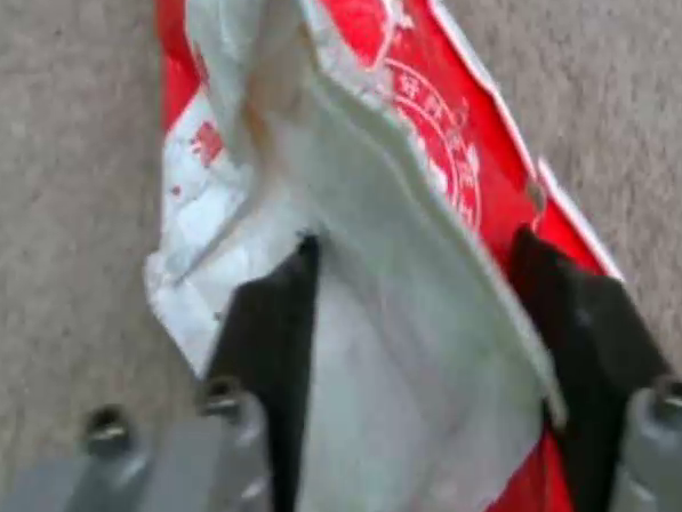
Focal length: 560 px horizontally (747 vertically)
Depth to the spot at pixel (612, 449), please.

9.0 centimetres

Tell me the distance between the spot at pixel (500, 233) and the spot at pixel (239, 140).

6.3 centimetres

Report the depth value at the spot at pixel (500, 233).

13.3 centimetres

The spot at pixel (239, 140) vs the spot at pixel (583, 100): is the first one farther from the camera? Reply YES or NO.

NO

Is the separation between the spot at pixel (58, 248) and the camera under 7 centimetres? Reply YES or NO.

NO

